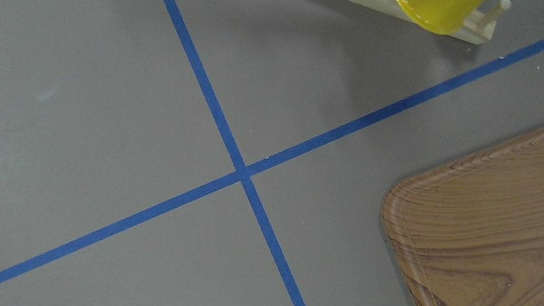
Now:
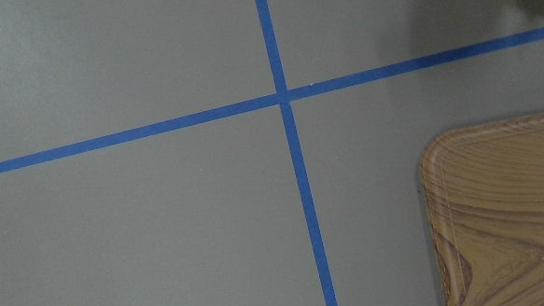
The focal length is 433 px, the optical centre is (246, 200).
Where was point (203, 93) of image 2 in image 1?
[166, 182]
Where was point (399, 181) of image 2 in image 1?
[366, 234]
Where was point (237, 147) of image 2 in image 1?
[207, 228]
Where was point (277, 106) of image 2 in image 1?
[239, 183]
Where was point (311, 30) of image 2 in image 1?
[257, 107]
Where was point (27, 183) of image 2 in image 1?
[6, 298]
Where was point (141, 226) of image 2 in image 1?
out of view
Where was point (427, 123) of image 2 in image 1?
[381, 176]
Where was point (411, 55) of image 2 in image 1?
[355, 115]
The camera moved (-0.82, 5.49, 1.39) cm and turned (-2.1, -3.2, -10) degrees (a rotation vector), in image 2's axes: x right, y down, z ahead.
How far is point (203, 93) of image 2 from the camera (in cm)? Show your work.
Same point in image 1: (166, 182)
Lens distortion: small
With the camera's turn undone = (166, 182) rotated by (2.1, 3.2, 10) degrees = (196, 155)
Shift in y = 155 - 93 = 62 px
Pixels from centre = 155 - 200 = -45 px
Depth = (focal length · move down - pixels from centre · move ahead) / shift = (433 · 5.49 - (-45) · 1.39) / 62 = (2377.17 - (-62.55)) / 62 = 2439.72 / 62 = 39.4 cm
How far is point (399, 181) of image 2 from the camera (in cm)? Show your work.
Same point in image 1: (366, 234)
Lens distortion: small
With the camera's turn undone = (366, 234) rotated by (2.1, 3.2, 10) degrees = (385, 241)
Shift in y = 241 - 181 = 60 px
Pixels from centre = 241 - 200 = 41 px
Depth = (focal length · move down - pixels from centre · move ahead) / shift = (433 · 5.49 - 41 · 1.39) / 60 = (2377.17 - 56.99) / 60 = 2320.18 / 60 = 38.7 cm
